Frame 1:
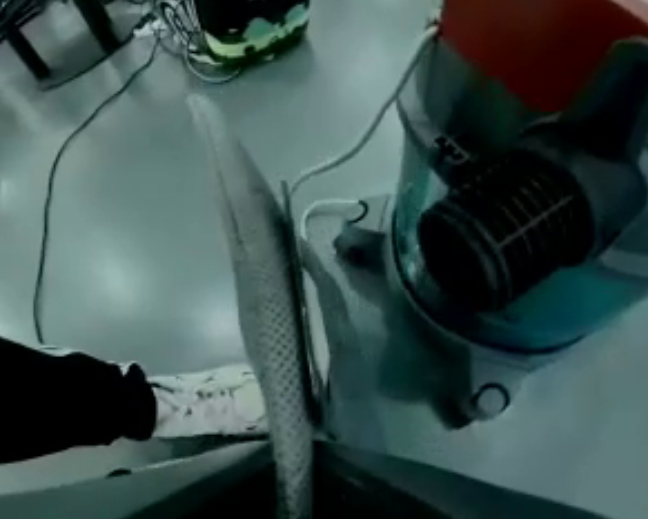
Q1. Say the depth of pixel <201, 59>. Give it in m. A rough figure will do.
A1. 0.82 metres

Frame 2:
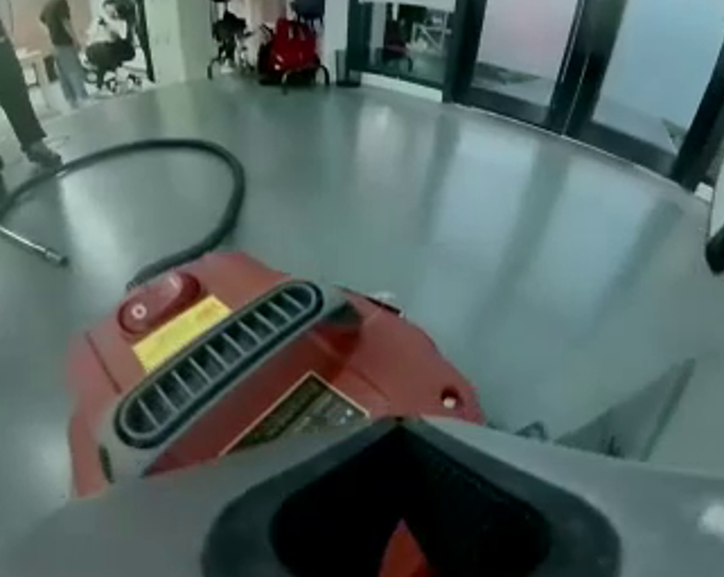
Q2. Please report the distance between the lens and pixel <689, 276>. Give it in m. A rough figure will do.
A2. 0.85 metres

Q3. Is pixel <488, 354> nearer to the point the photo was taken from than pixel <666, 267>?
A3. yes

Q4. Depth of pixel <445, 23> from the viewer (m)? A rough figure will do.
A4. 1.78 metres

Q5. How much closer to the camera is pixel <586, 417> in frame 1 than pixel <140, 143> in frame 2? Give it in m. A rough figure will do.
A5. 0.93 metres

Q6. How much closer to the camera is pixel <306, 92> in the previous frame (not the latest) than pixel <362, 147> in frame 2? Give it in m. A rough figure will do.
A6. 0.66 metres

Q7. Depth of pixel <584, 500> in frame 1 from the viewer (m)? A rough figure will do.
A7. 0.34 metres

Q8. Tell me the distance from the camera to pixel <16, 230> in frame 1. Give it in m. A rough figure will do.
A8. 0.68 metres

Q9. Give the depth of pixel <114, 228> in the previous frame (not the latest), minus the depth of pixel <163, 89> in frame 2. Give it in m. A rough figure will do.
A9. -1.55 metres

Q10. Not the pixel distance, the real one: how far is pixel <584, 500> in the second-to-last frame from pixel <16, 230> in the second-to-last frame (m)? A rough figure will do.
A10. 1.29 metres

